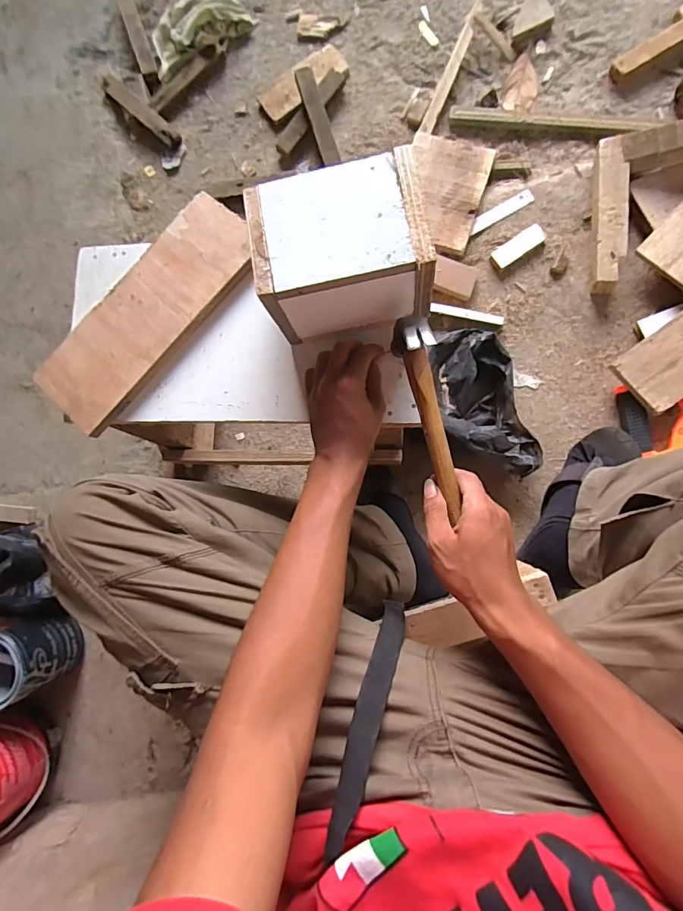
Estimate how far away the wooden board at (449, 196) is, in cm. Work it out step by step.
Edges: (453, 139), (453, 257)
Physical size ≈ 20.0 cm
Size in the image = 257 − 139 = 118 px
Focal length ≈ 450 px
Depth = focal length × physical size / size in the image = 450 × 20.0 / 118 = 76.3 cm
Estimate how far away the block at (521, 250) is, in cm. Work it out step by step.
Edges: (492, 265), (543, 231)
Physical size ≈ 10.2 cm
Size in the image = √((543 − 492)² + (265 − 231)²) = 61 px
Depth = focal length × physical size / size in the image = 450 × 10.2 / 61 = 75.2 cm
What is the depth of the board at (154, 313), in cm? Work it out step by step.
Edges: (237, 215), (61, 410)
Physical size ≈ 30.0 cm
Size in the image = √((237 − 61)² + (410 − 215)²) = 263 px
Depth = focal length × physical size / size in the image = 450 × 30.0 / 263 = 51.3 cm
